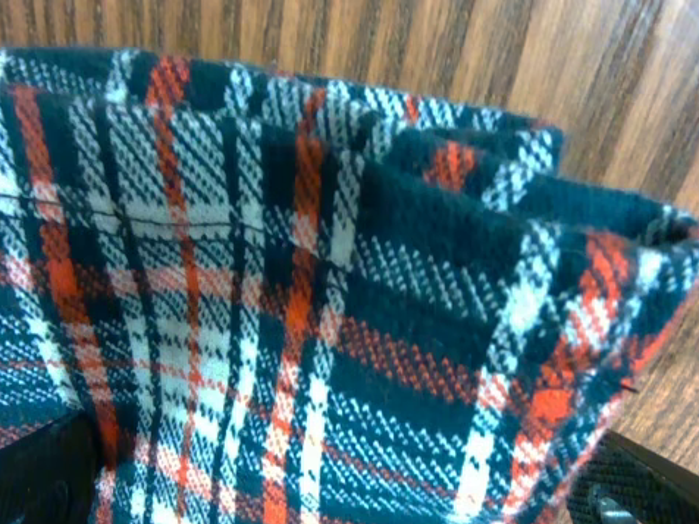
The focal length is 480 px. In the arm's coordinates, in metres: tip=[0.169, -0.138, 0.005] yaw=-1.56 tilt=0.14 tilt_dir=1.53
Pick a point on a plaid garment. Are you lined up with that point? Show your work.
Plaid garment: at (278, 264)
Where the gripper would land: (336, 437)
Gap right in the picture ≈ -0.007 m
Gap up in the picture ≈ 0.043 m
Picture right, in the arm's axes = (cos(yaw), sin(yaw)) = (cos(-1.56), sin(-1.56)) = (0.011, -1.000)
Picture up, in the arm's axes = (-sin(yaw), cos(yaw)) = (1.000, 0.011)
Move = gap right × picture right + gap up × picture up = -0.007 × (0.011, -1.000) + 0.043 × (1.000, 0.011) = (0.043, 0.007) m
New position = tip + move = (0.169, -0.138) + (0.043, 0.007) = (0.212, -0.131) m
Distance to move = √(0.043² + 0.007²) = 0.044 m
Lined up (within 0.02 m)? 0.044 ≥ 0.02, so no
